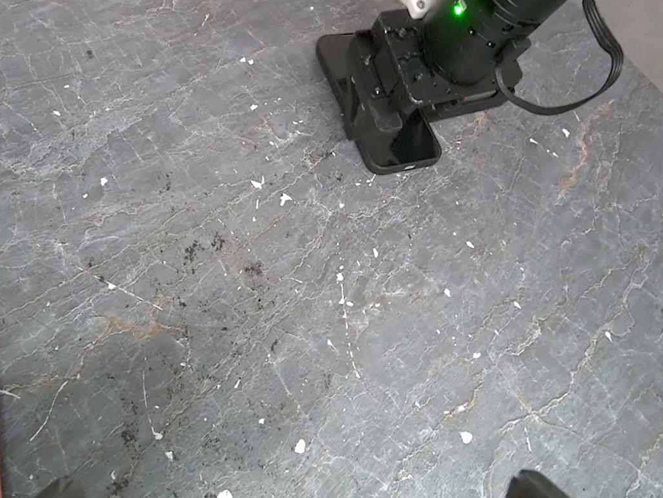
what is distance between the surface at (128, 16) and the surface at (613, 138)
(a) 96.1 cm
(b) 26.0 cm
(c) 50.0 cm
(c)

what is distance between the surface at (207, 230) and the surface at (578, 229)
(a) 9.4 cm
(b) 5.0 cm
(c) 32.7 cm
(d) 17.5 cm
(c)

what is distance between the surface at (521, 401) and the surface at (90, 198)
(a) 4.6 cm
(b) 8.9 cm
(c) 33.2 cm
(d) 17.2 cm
(c)

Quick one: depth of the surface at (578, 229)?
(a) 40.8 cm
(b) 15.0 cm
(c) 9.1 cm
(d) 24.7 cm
(a)

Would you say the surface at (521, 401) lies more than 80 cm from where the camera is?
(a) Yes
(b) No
(b)

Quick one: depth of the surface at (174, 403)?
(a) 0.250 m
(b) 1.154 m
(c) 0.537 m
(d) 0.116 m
(a)

